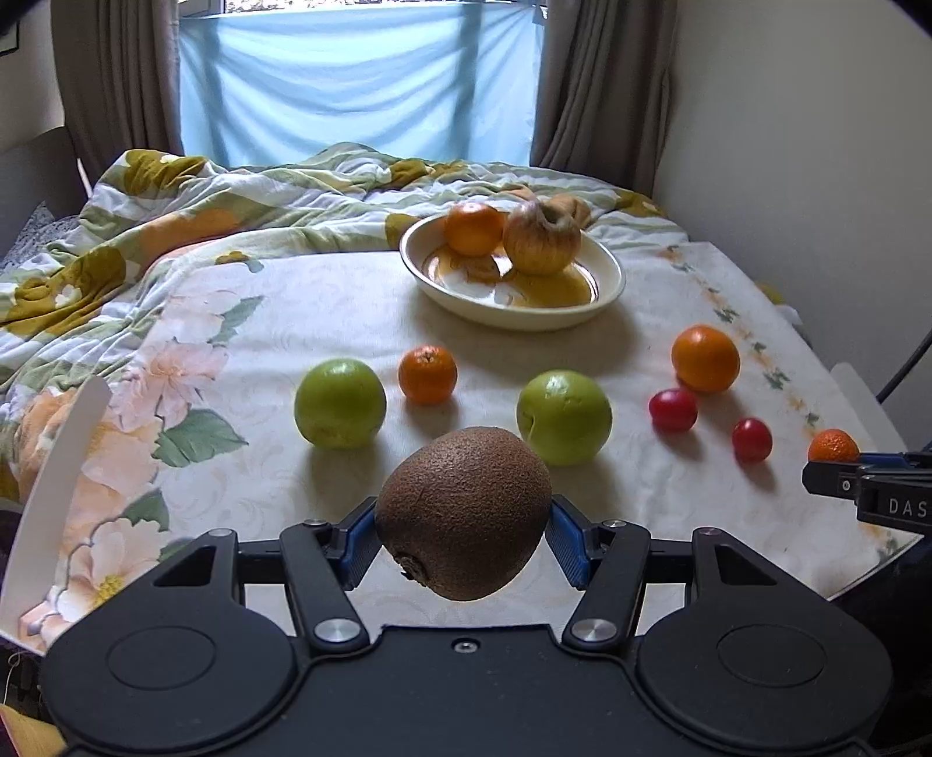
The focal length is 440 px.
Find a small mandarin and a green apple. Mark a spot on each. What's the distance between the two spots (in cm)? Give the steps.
Small mandarin: pixel (428, 374), depth ~ 25.7 cm
Green apple: pixel (339, 402), depth ~ 21.6 cm
Offset across the image ~ 4.5 cm
Depth offset = 25.7 - 21.6 = 4.1 cm
Distance = sqrt(offset across the image**2 + depth offset**2) = sqrt(4.5**2 + 4.1**2) = 6.1 cm
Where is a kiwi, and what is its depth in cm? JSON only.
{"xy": [462, 513], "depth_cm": 11.5}
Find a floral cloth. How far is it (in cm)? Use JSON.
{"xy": [290, 303], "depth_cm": 34.0}
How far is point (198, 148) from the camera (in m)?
1.158
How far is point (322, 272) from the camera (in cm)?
37.8
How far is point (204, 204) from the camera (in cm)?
72.8
